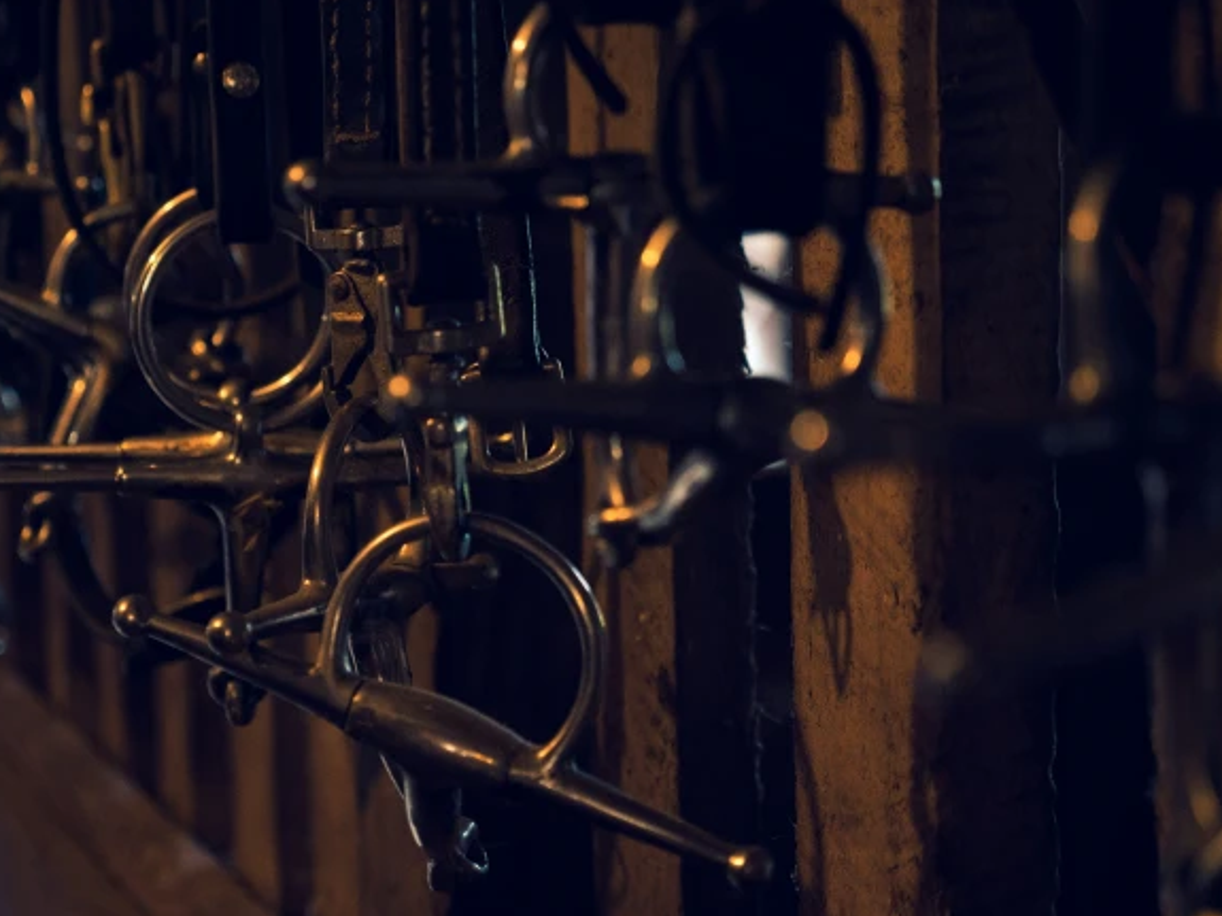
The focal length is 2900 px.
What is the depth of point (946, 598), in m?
0.779
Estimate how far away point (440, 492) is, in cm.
72.4
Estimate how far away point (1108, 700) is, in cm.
80.9
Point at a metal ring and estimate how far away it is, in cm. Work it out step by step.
Pixel: (534, 557)
Edges: (341, 579), (602, 655)
Size in pixels = √((602 - 341)² + (655 - 579)²) = 272 px
Actual size ≈ 6.8 cm
Depth = focal length · actual size / size in pixels = 2900 · 6.8 / 272 = 72.5 cm
